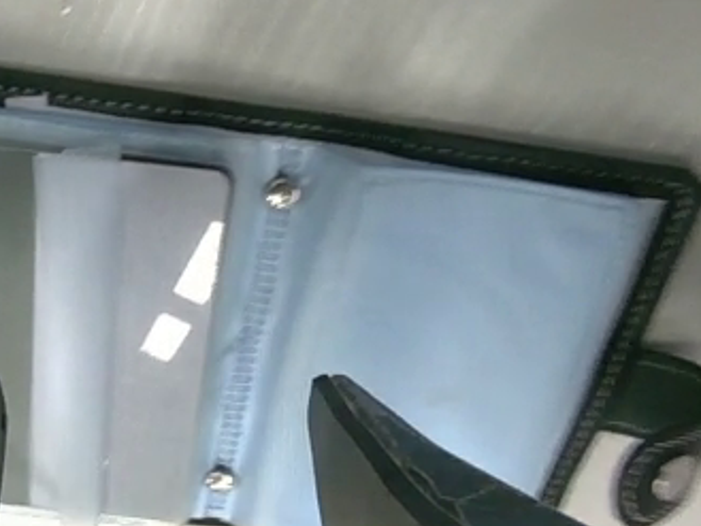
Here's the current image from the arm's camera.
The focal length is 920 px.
- Need depth of the grey card at (x=158, y=233) from the camera.
- around 171 millimeters
- What depth would a depth sensor at the camera report for point (x=94, y=395)?
- around 185 millimeters
- Tell me the distance from the viewpoint to point (x=188, y=90).
- around 170 millimeters
